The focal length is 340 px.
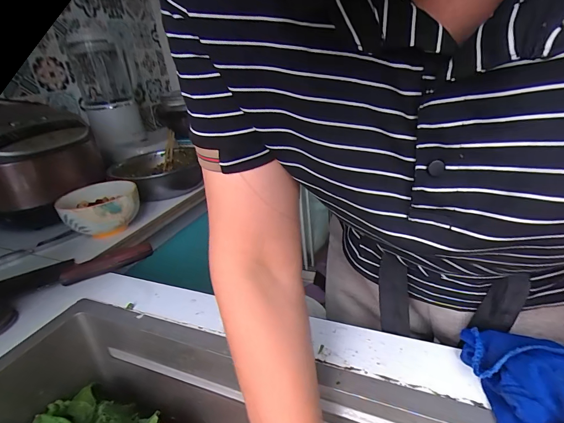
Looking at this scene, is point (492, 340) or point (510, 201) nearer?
point (510, 201)

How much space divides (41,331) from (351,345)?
379mm

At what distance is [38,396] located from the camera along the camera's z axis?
40.5 centimetres

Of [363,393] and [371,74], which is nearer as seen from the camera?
[371,74]

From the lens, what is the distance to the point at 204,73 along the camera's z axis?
213 mm

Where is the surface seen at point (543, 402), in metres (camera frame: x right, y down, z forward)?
(0.185, 0.135, 0.238)

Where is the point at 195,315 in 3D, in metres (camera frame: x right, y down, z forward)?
(-0.109, 0.131, 0.426)

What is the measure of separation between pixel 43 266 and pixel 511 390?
669 millimetres

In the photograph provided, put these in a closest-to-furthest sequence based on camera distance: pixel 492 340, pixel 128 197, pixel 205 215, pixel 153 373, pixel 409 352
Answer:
pixel 492 340, pixel 409 352, pixel 153 373, pixel 128 197, pixel 205 215

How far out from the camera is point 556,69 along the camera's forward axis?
14.9cm

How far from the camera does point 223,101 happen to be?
22.1 centimetres

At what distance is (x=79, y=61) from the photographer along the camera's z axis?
1.026 meters

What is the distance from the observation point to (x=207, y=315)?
0.422 m

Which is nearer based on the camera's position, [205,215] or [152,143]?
[205,215]

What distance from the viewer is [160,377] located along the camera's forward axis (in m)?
0.436

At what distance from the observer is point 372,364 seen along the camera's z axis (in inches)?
13.06

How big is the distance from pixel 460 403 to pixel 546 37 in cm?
28.5

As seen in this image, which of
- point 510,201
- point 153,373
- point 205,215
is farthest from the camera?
point 205,215

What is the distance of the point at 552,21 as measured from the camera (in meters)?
0.124

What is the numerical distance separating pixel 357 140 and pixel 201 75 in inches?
4.27

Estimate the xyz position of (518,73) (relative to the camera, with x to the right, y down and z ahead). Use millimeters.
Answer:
(112, -65, 159)

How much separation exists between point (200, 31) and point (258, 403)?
26.0 cm

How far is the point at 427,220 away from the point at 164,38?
57.69 inches
